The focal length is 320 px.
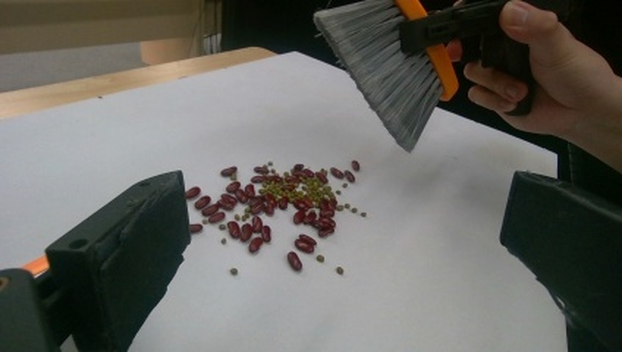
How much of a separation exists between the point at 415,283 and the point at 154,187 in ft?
0.707

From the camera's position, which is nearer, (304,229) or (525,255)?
(525,255)

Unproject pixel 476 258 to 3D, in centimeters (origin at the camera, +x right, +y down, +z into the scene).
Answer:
(14.1, 7.1, 27.0)

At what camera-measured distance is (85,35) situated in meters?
1.337

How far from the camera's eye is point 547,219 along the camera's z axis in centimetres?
7.6

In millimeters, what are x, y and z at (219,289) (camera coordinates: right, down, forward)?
(-59, 74, 206)

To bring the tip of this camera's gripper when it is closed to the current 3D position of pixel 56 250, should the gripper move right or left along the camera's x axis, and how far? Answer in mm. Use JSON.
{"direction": "left", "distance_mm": 52}

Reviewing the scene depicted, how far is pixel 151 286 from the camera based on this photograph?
69mm

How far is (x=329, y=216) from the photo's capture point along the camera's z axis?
0.278 meters

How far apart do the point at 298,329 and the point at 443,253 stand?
0.473 feet

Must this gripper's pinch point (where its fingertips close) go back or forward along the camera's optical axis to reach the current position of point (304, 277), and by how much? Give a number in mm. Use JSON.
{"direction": "forward", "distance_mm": 113}

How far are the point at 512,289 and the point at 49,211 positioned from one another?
35.6 centimetres

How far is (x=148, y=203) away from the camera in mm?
69

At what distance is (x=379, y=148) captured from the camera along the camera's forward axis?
39.6cm

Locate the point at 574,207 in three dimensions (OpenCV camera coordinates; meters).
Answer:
(0.059, 0.007, 0.070)

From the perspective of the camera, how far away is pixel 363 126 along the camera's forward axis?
1.439ft

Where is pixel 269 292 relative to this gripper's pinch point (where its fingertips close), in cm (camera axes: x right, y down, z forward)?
(-3.8, 7.5, 9.9)

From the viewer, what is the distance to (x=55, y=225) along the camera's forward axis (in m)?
0.221

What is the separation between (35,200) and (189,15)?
5.551 ft

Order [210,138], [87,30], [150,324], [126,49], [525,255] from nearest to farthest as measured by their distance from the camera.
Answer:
[525,255] → [150,324] → [210,138] → [87,30] → [126,49]

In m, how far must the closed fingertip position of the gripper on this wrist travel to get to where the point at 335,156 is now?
0.253

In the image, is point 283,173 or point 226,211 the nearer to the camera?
point 226,211

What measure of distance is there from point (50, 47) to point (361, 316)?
1.625m

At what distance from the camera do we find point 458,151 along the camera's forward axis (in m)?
0.428

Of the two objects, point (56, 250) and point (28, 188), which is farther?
point (28, 188)

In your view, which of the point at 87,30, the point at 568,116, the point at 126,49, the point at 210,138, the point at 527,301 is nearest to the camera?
the point at 527,301

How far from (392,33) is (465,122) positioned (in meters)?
0.332
